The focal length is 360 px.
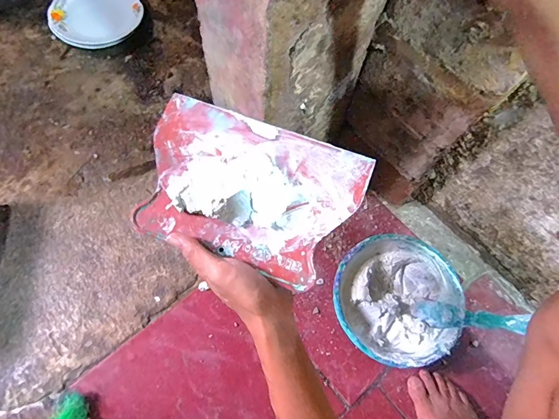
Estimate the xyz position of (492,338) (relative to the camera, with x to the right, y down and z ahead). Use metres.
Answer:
(0.359, 0.218, 0.610)

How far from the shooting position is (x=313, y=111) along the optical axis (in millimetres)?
541

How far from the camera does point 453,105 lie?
1.514ft

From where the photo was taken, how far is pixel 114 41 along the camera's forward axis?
35.08 inches

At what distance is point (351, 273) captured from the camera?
58.5cm

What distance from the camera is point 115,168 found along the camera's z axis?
73.1cm

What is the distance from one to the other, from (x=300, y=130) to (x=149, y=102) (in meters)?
0.449

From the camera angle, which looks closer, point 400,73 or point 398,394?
point 400,73

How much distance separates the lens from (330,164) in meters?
0.351

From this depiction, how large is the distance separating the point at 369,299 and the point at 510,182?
10.55 inches

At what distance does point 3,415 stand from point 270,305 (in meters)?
0.486

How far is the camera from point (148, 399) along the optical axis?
0.540 m

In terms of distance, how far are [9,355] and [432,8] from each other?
0.749 metres

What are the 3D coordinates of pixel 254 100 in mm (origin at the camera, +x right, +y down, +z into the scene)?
(-31, -140, 461)

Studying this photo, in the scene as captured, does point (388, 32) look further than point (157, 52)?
No

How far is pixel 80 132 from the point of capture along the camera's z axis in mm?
774

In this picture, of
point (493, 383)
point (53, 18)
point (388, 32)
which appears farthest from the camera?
point (53, 18)

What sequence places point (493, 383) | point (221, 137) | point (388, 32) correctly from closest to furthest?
point (221, 137), point (388, 32), point (493, 383)

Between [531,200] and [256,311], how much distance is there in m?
0.439

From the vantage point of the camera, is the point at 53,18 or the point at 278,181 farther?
the point at 53,18

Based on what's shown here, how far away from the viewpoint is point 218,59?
1.509ft

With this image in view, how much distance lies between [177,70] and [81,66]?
0.757 feet

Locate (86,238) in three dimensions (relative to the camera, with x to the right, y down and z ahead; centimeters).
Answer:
(-34.2, 5.2, 64.1)
